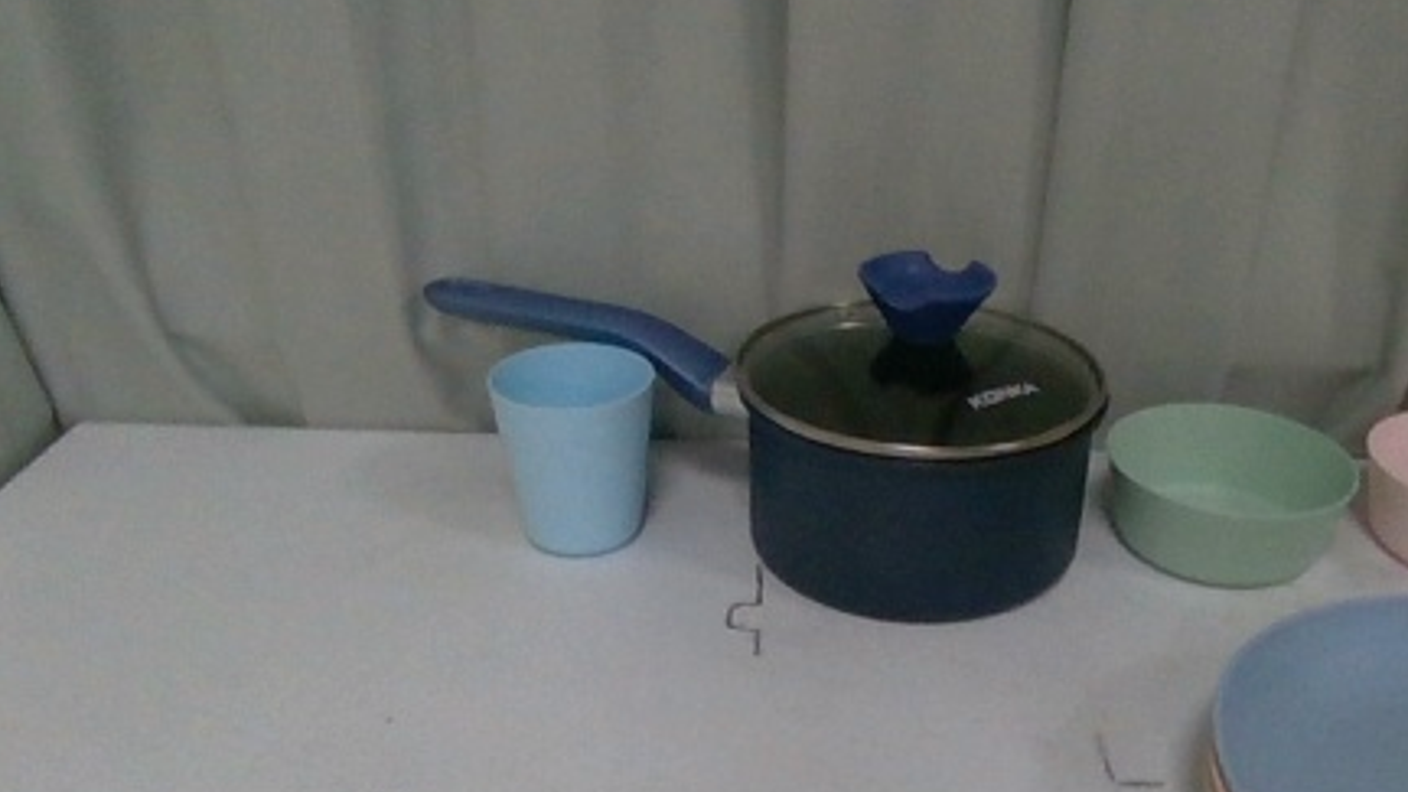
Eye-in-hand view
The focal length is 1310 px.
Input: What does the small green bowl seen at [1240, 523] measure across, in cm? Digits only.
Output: 11.4
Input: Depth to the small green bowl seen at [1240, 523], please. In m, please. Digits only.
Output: 0.583
